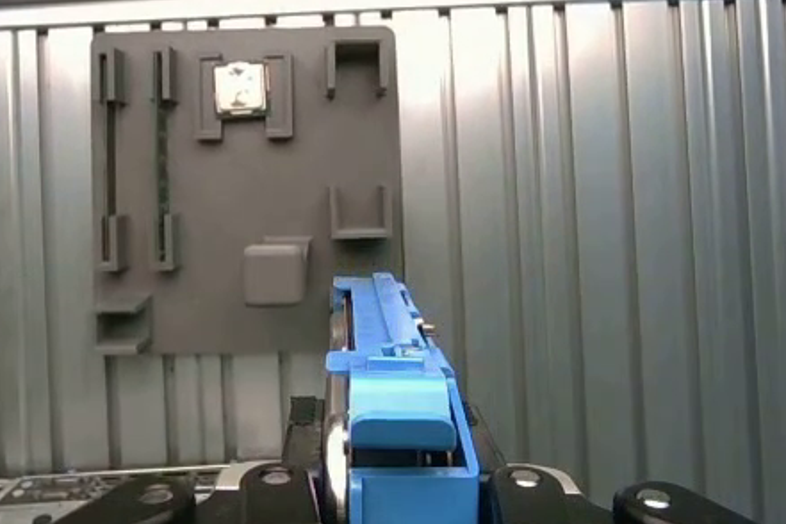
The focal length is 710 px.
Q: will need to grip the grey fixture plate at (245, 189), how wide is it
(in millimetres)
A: 203
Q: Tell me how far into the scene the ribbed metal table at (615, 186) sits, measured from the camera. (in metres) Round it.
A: 0.48
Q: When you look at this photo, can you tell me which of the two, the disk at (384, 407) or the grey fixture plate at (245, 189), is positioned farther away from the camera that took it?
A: grey fixture plate
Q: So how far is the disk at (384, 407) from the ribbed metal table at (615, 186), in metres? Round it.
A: 0.41
